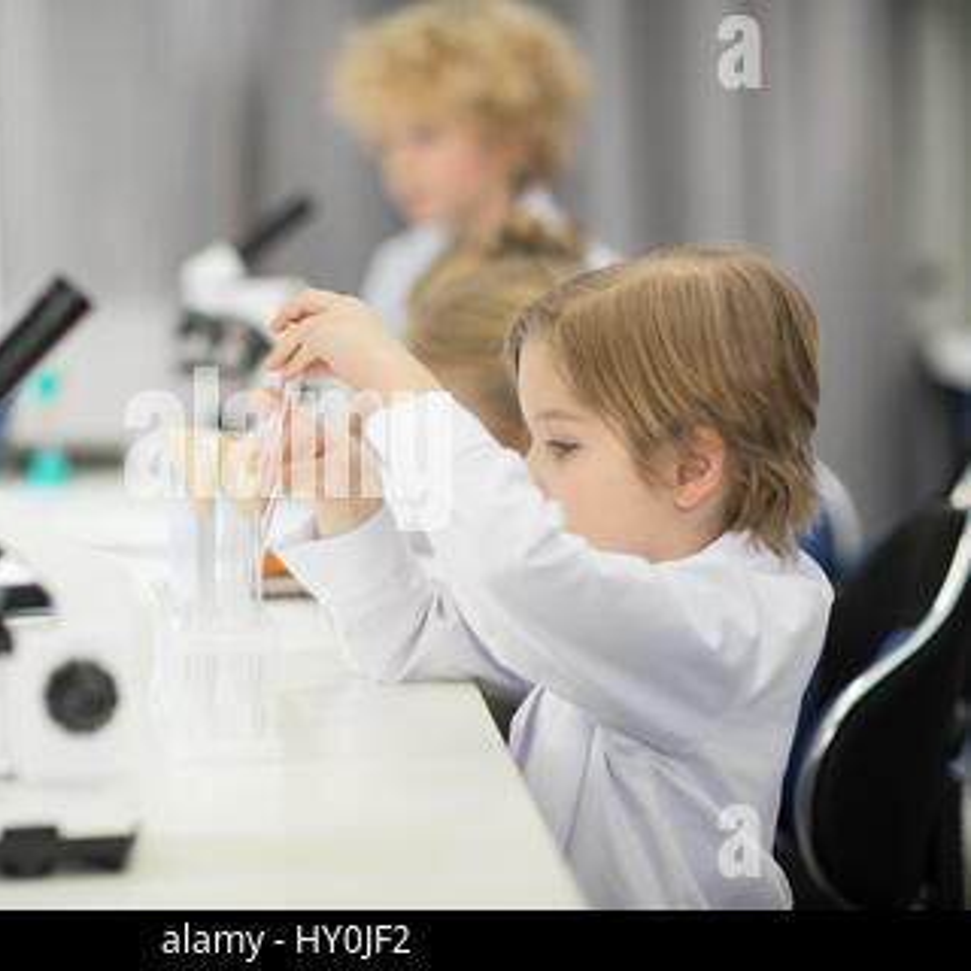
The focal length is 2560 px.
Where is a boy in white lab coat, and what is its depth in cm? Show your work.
Pixel: (596, 553)
Opposite edges: (511, 335), (735, 905)
Apparent size = √((735 - 511)² + (905 - 335)²) = 612 px
Actual size ≈ 41.5 cm
Depth = focal length × actual size / apparent size = 2560 × 41.5 / 612 = 173.6 cm
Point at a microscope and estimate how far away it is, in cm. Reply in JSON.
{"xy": [1, 626], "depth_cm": 150.7}
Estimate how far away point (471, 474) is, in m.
1.611
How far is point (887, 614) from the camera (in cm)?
224.8
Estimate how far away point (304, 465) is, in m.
1.876
